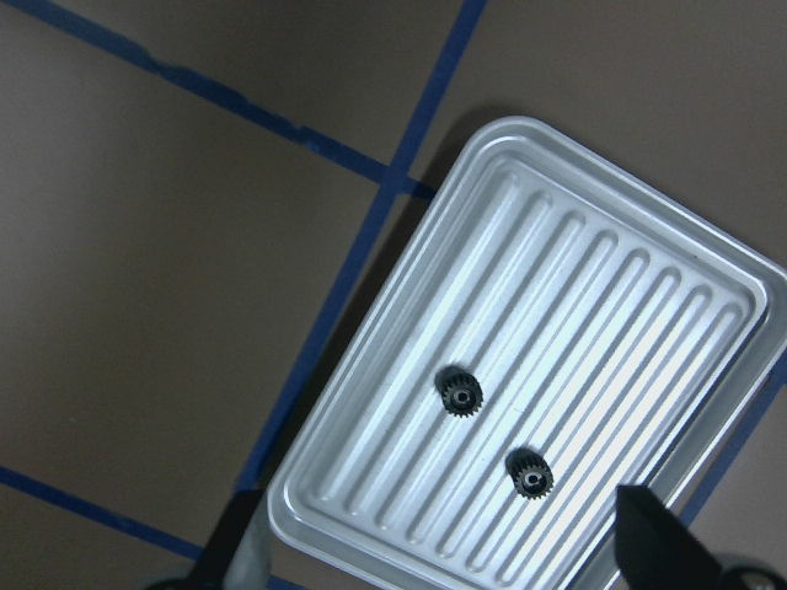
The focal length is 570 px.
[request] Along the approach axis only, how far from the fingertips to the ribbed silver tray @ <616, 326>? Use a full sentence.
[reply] The along-axis distance from the fingertips to the ribbed silver tray @ <616, 326> works out to 147 millimeters.
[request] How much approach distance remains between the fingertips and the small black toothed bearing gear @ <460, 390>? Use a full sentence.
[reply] Measured along the approach axis, the fingertips are short of the small black toothed bearing gear @ <460, 390> by 140 millimeters.
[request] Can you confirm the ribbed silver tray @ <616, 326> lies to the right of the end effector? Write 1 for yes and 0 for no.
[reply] 1
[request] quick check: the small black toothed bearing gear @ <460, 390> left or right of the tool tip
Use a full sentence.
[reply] In the photo, the small black toothed bearing gear @ <460, 390> is found to the right of the gripper.
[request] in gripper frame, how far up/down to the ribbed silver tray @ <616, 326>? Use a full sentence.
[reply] For the arm to point straight at the ribbed silver tray @ <616, 326>, its up/down shift in the tool frame is 25 millimeters up.
